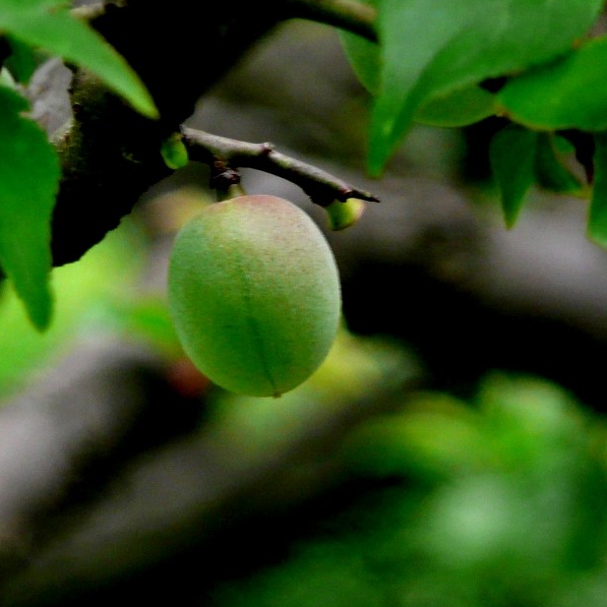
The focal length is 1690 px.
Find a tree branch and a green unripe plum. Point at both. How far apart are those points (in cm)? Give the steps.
Tree branch: at (271, 163), depth ≈ 31.1 cm
Green unripe plum: at (255, 293), depth ≈ 30.7 cm
Offset across the image ≈ 2.4 cm
Depth offset = 31.1 - 30.7 = 0.4 cm
Distance = sqrt(offset across the image^2 + depth offset^2) = sqrt(2.4^2 + 0.4^2) = 2.4 cm
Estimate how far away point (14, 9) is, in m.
0.237
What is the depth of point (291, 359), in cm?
31.4
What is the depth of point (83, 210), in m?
0.338
